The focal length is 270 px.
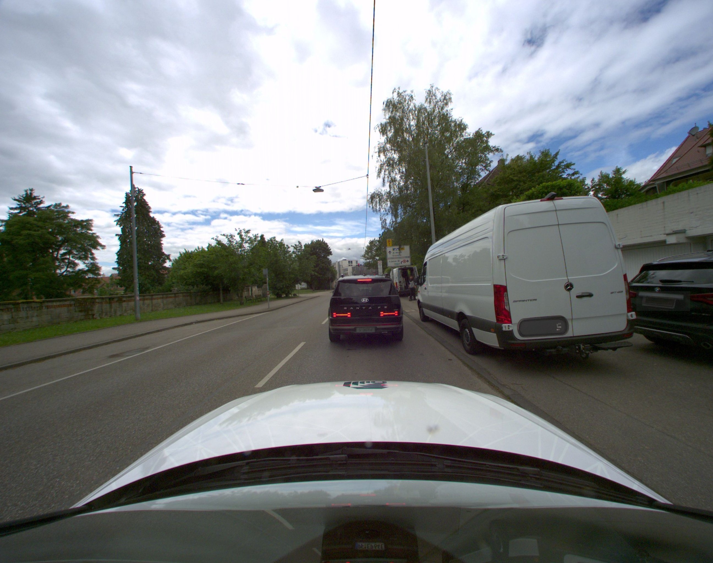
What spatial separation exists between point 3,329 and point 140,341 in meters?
7.56

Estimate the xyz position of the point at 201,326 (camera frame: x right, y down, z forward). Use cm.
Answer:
(-746, 213, 1247)

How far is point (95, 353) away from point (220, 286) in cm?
1882

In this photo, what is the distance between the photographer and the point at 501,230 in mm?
4063

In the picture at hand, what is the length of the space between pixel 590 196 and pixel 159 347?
1084 cm

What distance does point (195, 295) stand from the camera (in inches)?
1009

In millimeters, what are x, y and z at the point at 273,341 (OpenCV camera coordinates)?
(-2337, 1606, 7057)

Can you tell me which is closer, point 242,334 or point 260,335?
point 260,335

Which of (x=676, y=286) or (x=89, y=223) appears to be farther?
(x=89, y=223)

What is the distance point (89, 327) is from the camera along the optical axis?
12241 mm

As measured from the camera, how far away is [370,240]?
2513 inches

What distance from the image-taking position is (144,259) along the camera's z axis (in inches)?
1736

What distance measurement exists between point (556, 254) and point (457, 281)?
1.92 metres

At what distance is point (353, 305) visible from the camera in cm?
610

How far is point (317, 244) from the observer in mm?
60296

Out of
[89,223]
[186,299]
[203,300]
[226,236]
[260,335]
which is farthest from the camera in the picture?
[89,223]

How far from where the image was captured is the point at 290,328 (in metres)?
9.23

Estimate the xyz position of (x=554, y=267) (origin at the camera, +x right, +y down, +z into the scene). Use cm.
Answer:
(282, -17, 391)

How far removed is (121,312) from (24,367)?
12437mm

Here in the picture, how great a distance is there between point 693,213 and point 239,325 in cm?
1562

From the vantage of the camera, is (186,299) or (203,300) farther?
(203,300)

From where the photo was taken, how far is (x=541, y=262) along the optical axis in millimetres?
3931

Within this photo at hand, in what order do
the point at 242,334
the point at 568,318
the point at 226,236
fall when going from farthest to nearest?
the point at 226,236
the point at 242,334
the point at 568,318
